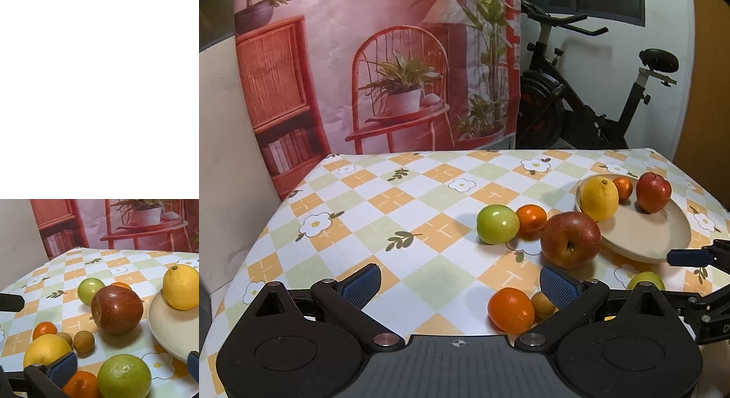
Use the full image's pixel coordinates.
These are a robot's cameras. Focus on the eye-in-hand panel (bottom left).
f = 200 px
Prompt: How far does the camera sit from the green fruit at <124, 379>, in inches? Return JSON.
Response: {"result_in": 5.7}

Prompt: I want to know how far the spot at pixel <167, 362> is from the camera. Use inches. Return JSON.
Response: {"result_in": 7.5}

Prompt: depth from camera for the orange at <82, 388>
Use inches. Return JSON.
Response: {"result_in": 6.4}

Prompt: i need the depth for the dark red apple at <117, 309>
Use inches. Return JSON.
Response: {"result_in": 8.6}

